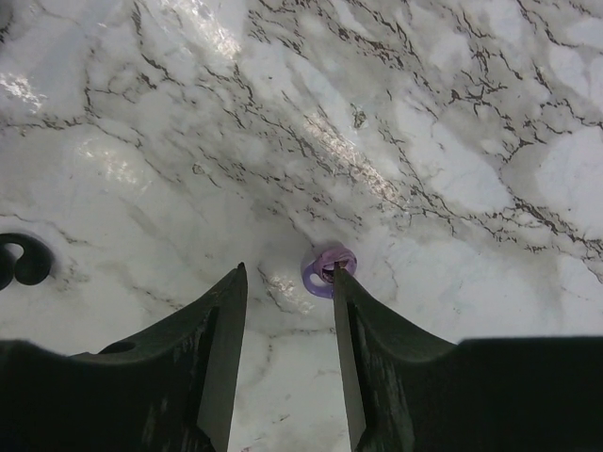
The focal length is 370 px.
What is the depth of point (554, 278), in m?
0.195
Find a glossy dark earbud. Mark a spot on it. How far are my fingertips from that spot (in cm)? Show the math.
Where the fingertips would meet: at (288, 277), depth ≈ 14.9 cm
Glossy dark earbud: at (30, 270), depth ≈ 14.6 cm
Forward = object depth − fingertip depth = 14.6 − 14.9 = -0.3 cm
Right of the fingertips ≈ -10.3 cm
Down from the fingertips ≈ -0.3 cm
Total distance = √(forward² + right² + down²) = √((-0.3)² + (-10.3)² + (-0.3)²) = 10.3 cm
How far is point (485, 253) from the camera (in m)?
0.184
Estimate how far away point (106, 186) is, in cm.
14.8
